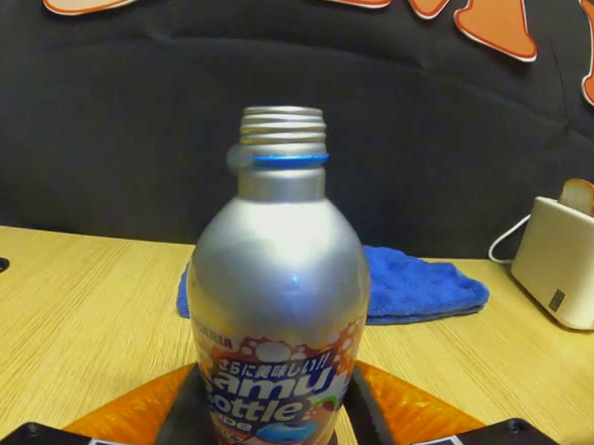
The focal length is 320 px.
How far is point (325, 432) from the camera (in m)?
0.119
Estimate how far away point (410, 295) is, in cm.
30.9
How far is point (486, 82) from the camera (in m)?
0.346
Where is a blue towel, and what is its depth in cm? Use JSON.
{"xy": [422, 291], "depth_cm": 32.0}
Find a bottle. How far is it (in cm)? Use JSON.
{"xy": [279, 276], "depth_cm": 8.7}
